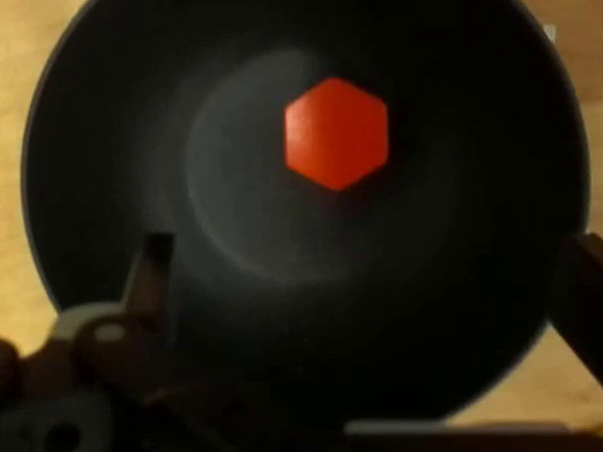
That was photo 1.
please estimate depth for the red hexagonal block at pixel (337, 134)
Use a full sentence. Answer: As far as I can tell, the red hexagonal block at pixel (337, 134) is 24.6 centimetres from the camera.
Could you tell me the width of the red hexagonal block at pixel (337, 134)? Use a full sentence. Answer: The real width of the red hexagonal block at pixel (337, 134) is roughly 3.4 centimetres.
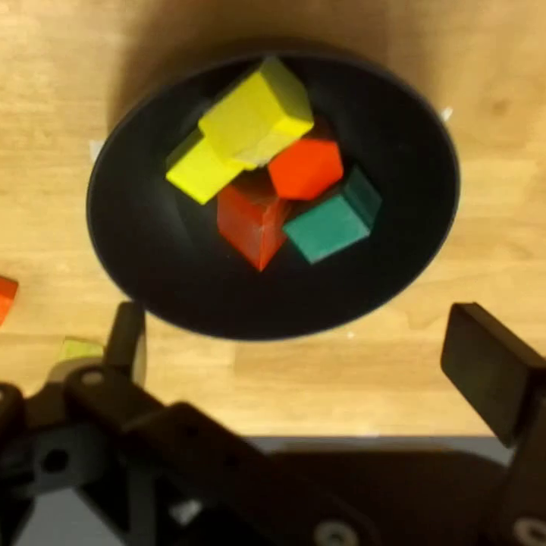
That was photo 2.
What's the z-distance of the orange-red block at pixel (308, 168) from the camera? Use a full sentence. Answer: In camera coordinates, the orange-red block at pixel (308, 168) has a depth of 27.7 centimetres.
